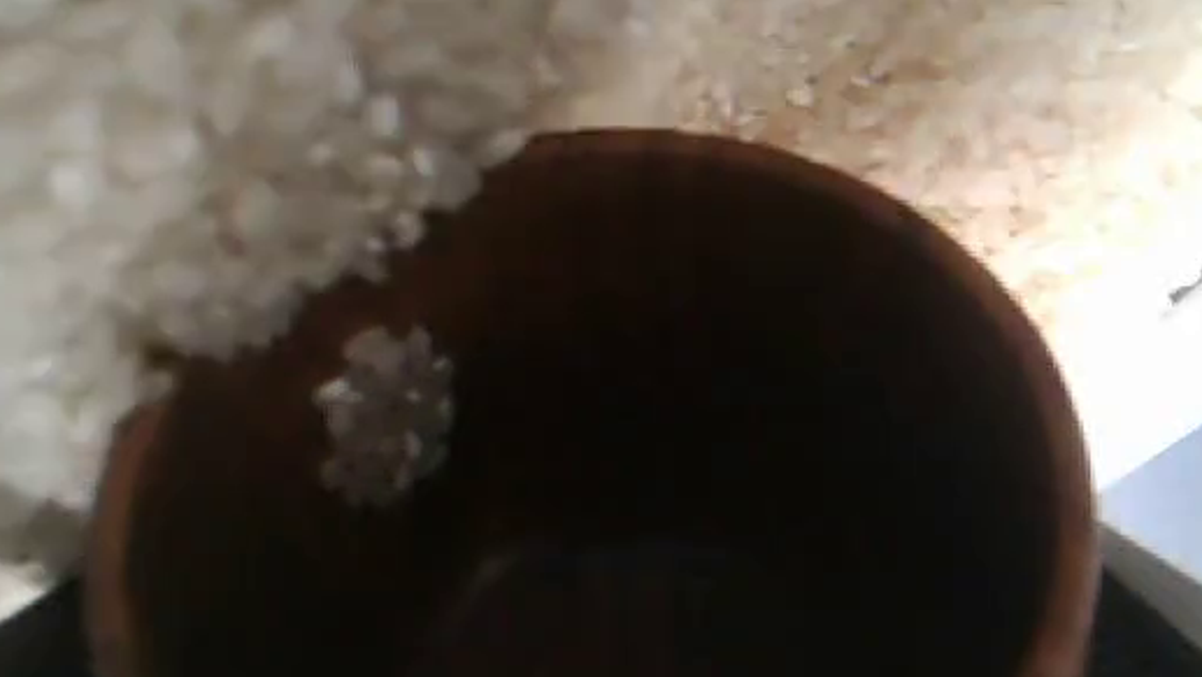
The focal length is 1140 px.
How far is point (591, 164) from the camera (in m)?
0.103
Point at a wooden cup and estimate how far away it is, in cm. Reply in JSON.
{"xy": [624, 554], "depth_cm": 13.6}
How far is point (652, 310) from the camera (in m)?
0.114
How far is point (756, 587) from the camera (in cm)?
13.4
